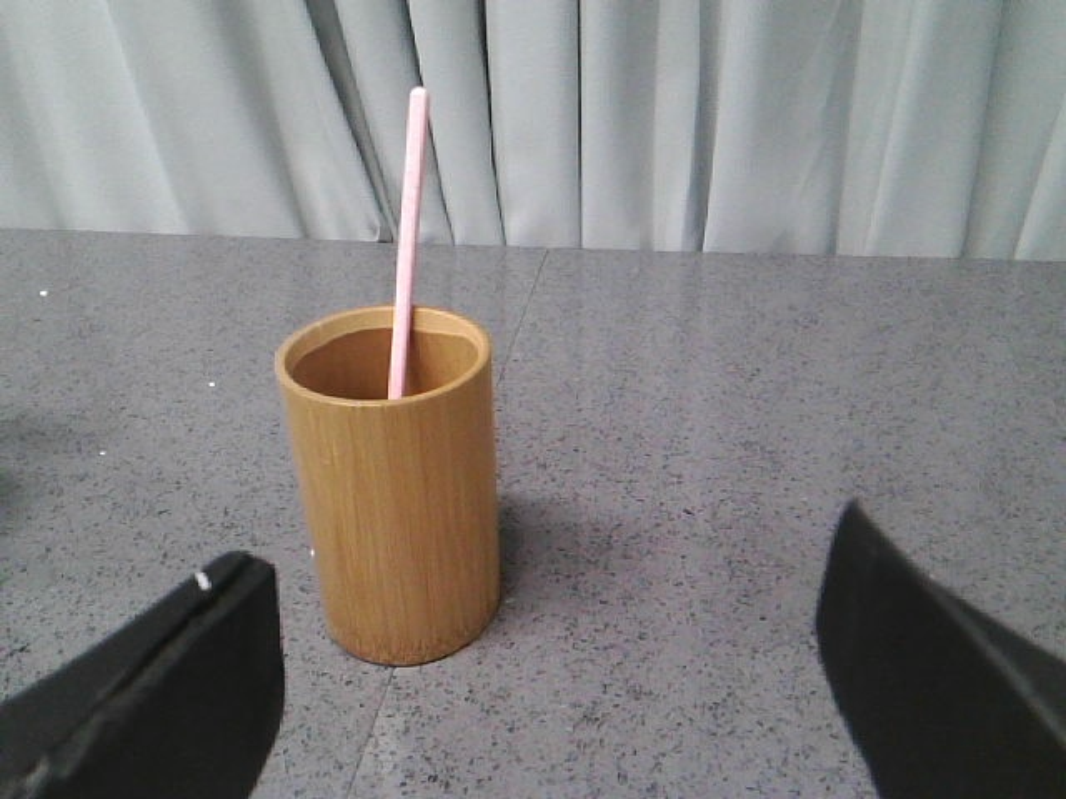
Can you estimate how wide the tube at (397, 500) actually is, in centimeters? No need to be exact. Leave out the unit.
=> 7
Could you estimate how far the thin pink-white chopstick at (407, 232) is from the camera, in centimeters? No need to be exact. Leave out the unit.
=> 32
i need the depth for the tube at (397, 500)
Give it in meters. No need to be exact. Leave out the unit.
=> 0.30
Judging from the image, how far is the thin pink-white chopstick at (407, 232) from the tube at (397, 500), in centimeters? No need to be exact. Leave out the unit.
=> 11
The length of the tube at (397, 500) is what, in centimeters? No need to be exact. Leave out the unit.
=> 15
